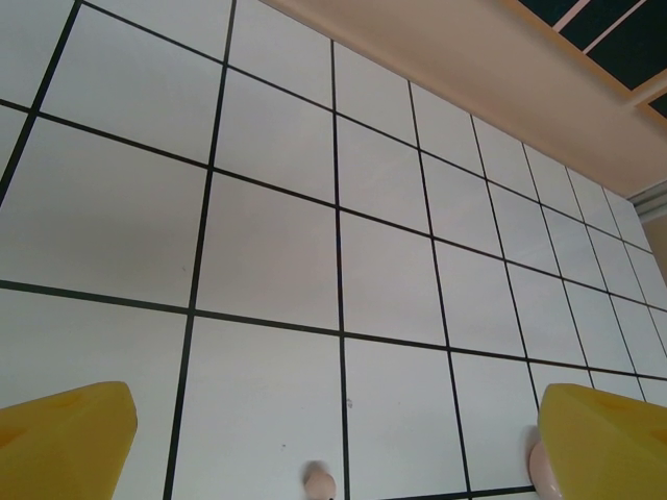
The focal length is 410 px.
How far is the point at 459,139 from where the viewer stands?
0.464m

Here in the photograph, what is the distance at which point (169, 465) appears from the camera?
0.195 meters

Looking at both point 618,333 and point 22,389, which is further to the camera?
point 618,333

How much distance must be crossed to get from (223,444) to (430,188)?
0.950 feet

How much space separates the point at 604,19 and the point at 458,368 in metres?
0.406

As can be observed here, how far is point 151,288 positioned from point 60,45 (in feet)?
0.542

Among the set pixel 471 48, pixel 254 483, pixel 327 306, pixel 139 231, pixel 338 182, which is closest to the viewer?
pixel 254 483

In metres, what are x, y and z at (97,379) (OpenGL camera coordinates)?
(-0.111, -0.060, -0.194)

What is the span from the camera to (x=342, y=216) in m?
0.320

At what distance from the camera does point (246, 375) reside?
23.2 cm

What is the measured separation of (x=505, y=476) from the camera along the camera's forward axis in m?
0.303

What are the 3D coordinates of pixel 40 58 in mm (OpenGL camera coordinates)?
(-172, 115, -242)

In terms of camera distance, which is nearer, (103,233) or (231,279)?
(103,233)

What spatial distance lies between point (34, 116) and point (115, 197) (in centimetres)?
6.2

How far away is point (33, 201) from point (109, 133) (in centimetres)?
6.1

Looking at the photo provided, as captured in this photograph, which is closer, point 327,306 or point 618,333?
point 327,306

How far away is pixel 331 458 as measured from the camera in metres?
0.239

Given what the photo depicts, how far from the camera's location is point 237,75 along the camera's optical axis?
321 millimetres

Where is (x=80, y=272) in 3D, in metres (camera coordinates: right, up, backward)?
(-0.128, -0.010, -0.208)

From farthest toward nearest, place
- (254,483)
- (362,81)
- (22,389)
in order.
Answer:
(362,81) → (254,483) → (22,389)

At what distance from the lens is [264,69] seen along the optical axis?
0.340m

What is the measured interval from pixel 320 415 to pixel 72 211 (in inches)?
7.05

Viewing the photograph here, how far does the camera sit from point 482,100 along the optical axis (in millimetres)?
519
